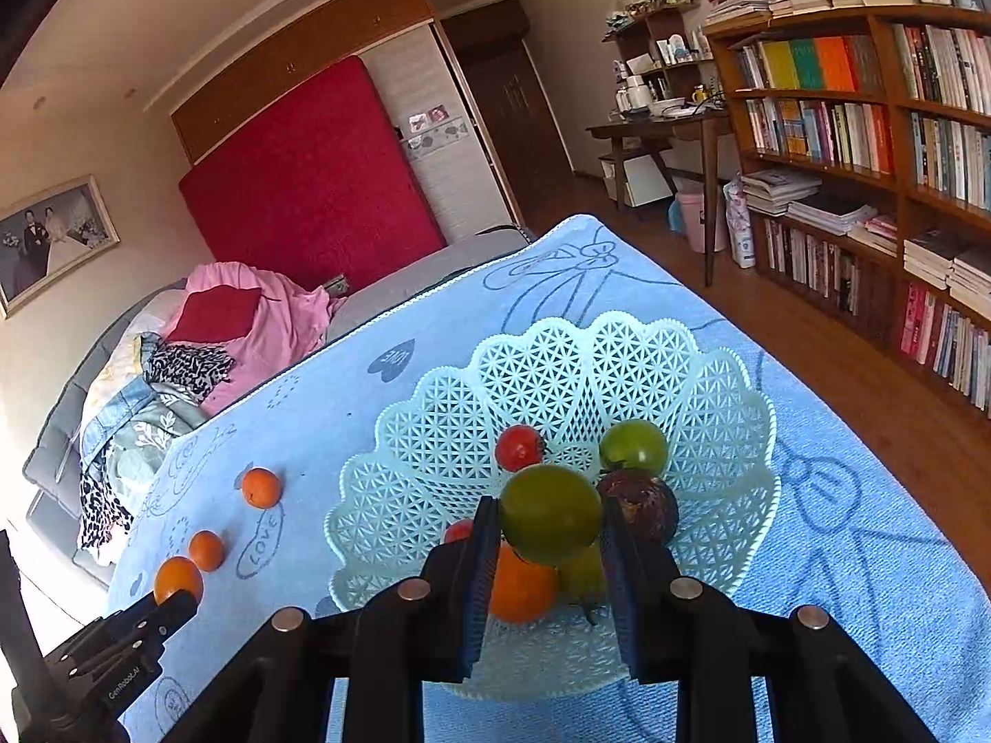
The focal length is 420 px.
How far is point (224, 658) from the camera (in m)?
0.209
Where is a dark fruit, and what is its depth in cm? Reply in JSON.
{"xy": [647, 504], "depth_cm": 17.4}
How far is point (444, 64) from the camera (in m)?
2.449
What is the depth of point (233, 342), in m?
1.349
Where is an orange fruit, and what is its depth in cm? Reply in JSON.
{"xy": [261, 488], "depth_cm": 30.9}
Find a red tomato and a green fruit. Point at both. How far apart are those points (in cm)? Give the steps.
Red tomato: pixel (517, 451), depth ≈ 24.0 cm
Green fruit: pixel (548, 507), depth ≈ 10.9 cm
Difference in the image plane ≈ 1.7 cm
Depth difference = 24.0 − 10.9 = 13.1 cm
Total distance = √(difference in the image plane² + depth difference²) = √(1.7² + 13.1²) = 13.2 cm
